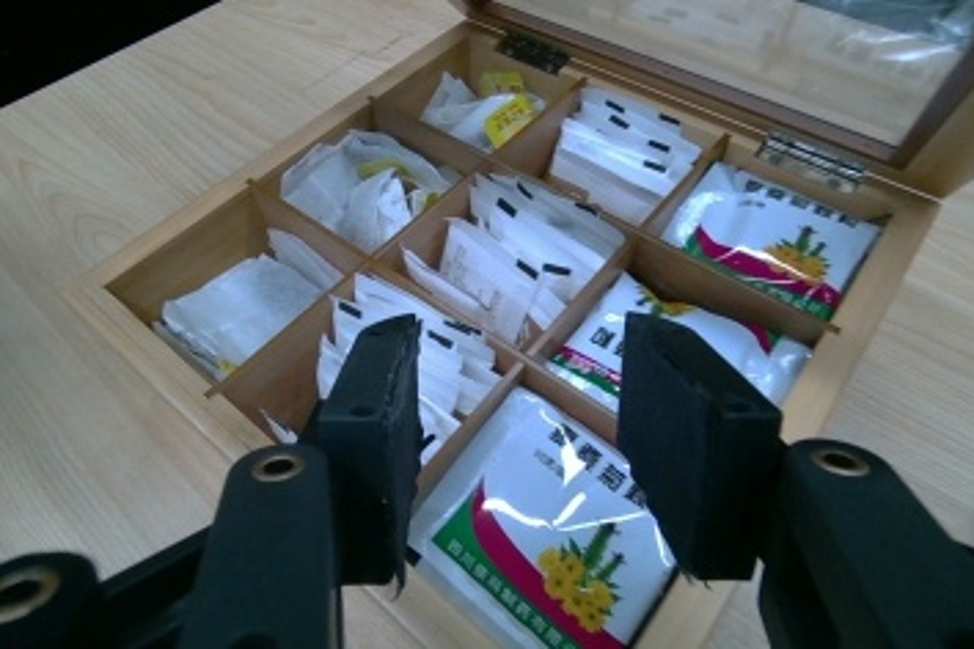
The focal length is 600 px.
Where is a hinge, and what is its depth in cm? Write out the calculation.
Position in the image: (785, 152)
Endpoints: (764, 143), (858, 181)
Size in pixels = √((858 - 764)² + (181 - 143)²) = 101 px
Physical size ≈ 3.7 cm
Distance from the camera = focal length · physical size / size in pixels = 600 · 3.7 / 101 = 22.0 cm
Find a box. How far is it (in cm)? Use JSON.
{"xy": [829, 100], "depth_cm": 20.9}
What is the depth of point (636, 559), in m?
0.156
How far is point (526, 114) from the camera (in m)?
0.282
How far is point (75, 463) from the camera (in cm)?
25.3
